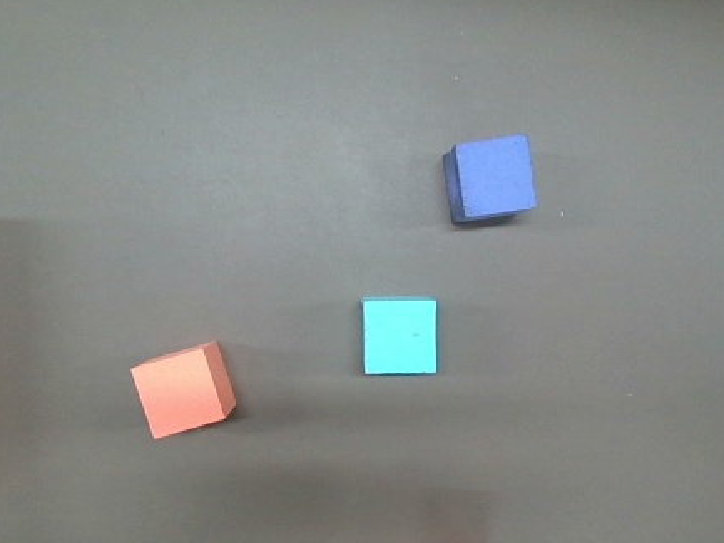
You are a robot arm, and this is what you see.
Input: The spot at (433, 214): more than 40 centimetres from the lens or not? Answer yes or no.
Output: Yes
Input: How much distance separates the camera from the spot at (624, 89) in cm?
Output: About 58.6 centimetres
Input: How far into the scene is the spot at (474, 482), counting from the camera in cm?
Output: About 58.4 centimetres
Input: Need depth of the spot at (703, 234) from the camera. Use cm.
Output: About 59.0 centimetres
